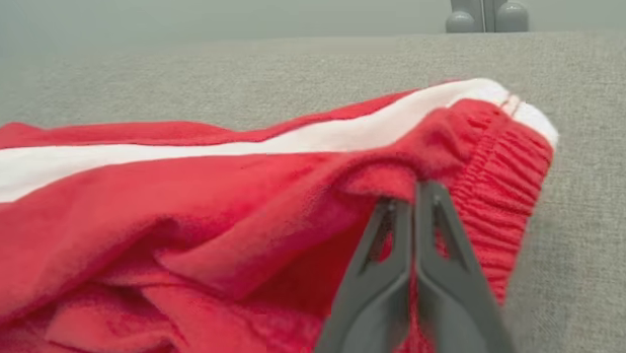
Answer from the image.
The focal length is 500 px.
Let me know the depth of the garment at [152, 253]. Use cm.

about 15.7 centimetres

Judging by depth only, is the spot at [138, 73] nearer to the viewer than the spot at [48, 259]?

nope

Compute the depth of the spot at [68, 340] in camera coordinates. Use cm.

about 16.9 centimetres

